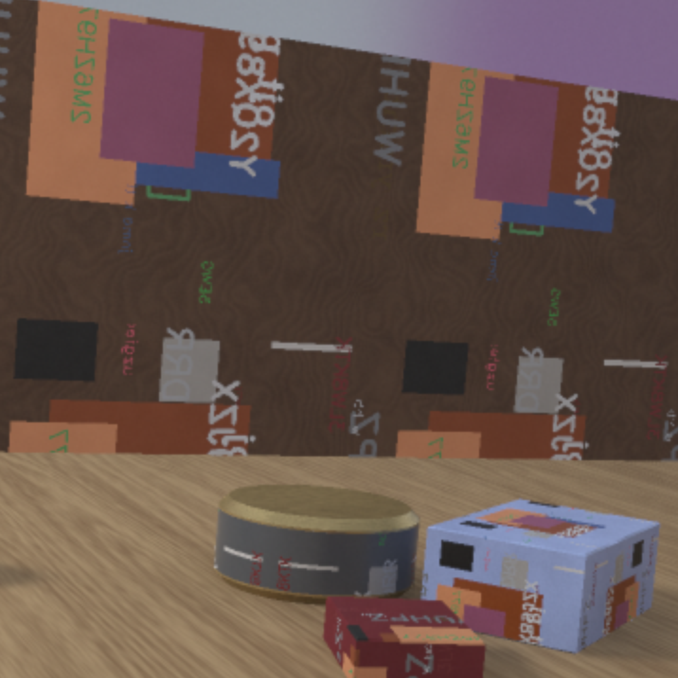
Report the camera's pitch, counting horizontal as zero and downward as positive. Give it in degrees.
3

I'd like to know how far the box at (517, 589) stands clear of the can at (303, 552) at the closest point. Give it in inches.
0.7

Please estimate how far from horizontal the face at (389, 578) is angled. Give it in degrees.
90

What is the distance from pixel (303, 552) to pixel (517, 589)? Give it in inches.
3.4

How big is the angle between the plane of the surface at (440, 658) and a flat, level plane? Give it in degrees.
90

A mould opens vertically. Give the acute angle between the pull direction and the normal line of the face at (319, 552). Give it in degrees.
90

